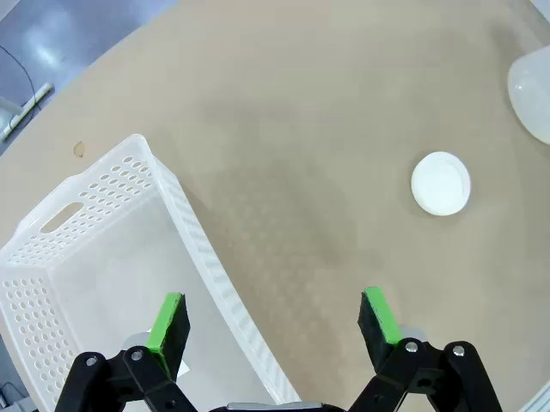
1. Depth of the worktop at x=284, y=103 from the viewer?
about 264 millimeters
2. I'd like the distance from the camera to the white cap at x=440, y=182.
about 234 millimeters
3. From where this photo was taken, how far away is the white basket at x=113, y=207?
about 245 millimeters
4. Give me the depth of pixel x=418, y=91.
about 254 millimeters
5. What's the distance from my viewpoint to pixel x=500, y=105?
about 243 millimeters
